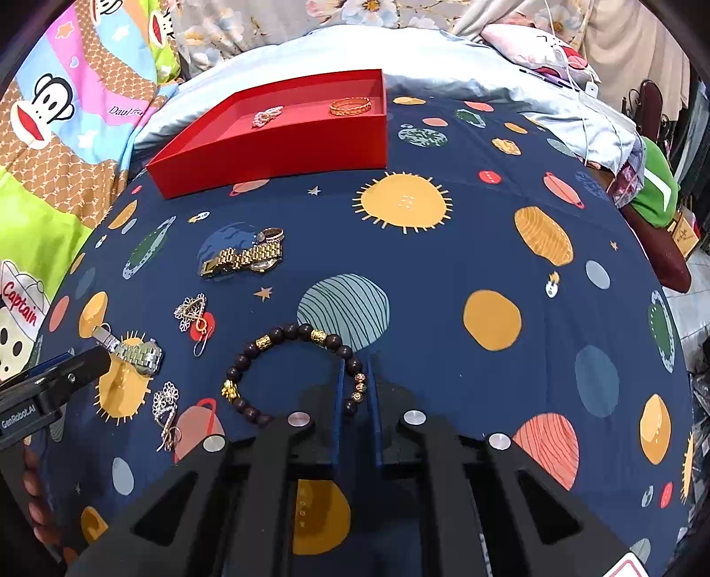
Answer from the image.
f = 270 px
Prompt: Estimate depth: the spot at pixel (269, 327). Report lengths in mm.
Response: The spot at pixel (269, 327) appears at a camera distance of 144 millimeters.

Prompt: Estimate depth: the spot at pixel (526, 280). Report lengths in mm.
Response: The spot at pixel (526, 280) appears at a camera distance of 145 millimeters.

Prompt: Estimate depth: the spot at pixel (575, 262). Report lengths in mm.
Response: The spot at pixel (575, 262) appears at a camera distance of 149 millimeters.

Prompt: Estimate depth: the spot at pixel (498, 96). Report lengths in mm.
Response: The spot at pixel (498, 96) appears at a camera distance of 333 millimeters.

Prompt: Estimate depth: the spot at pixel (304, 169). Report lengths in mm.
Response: The spot at pixel (304, 169) appears at a camera distance of 213 millimeters.

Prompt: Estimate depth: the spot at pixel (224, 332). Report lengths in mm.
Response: The spot at pixel (224, 332) appears at a camera distance of 145 millimeters.

